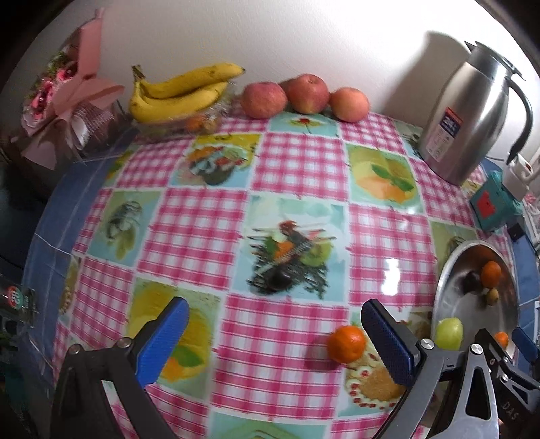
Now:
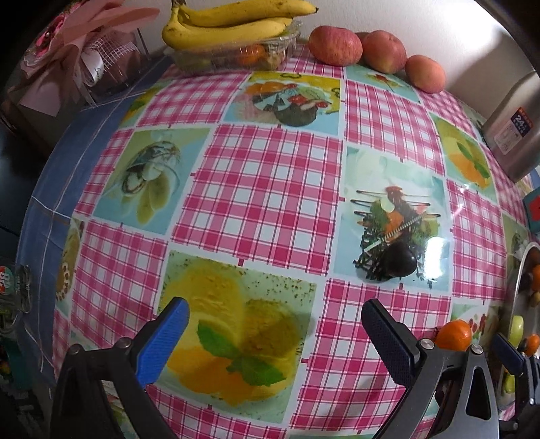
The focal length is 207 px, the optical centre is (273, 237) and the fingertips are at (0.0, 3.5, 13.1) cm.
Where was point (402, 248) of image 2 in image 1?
[280, 269]
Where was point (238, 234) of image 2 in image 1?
[174, 266]
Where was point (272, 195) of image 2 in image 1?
[195, 239]
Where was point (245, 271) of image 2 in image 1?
[177, 288]
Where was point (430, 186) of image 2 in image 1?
[327, 214]
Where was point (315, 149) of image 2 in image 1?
[226, 202]
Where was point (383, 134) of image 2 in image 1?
[285, 178]
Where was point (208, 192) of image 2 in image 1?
[157, 238]
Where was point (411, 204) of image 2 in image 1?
[304, 232]
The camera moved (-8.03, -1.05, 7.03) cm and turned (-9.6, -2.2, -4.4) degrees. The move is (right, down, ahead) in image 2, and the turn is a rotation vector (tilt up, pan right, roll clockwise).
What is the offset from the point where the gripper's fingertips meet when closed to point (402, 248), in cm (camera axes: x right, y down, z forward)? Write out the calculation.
Match in image 1: (280, 269)
Lens distortion: too large to triangulate
Depth ≈ 12.5 cm
Right of the camera ≈ 9.0 cm
Down from the camera ≈ 0.7 cm
From the fingertips = (right, down, depth) − fingertips = (9.0, 0.7, 12.5) − (0.0, 3.5, 13.1) = (9.0, -2.8, -0.6) cm
Would closing now pinch that exact spot? no
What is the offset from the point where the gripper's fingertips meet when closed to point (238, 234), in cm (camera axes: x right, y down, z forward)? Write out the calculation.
Match in image 1: (174, 266)
Lens distortion: too large to triangulate
Depth ≈ 15.2 cm
Right of the camera = (x − centre x) × depth ÷ focal length = (238 − 273) × 15.2 ÷ 207 = -2.6 cm
Down from the camera = (y − centre y) × depth ÷ focal length = (234 − 237) × 15.2 ÷ 207 = -0.2 cm
From the fingertips = (right, down, depth) − fingertips = (-2.6, -0.2, 15.2) − (0.0, 3.5, 13.1) = (-2.6, -3.7, 2.1) cm
Would closing now pinch that exact spot? no
